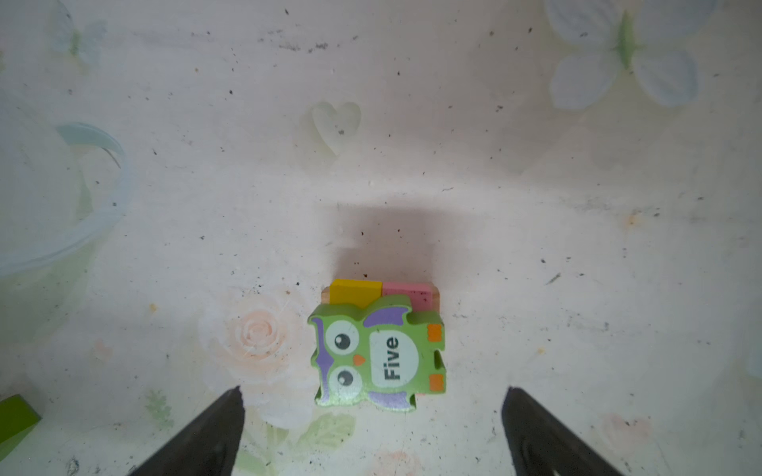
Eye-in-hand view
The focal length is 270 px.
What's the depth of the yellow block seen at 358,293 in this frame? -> ~0.153m
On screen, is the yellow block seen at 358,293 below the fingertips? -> No
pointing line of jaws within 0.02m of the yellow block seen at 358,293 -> Yes
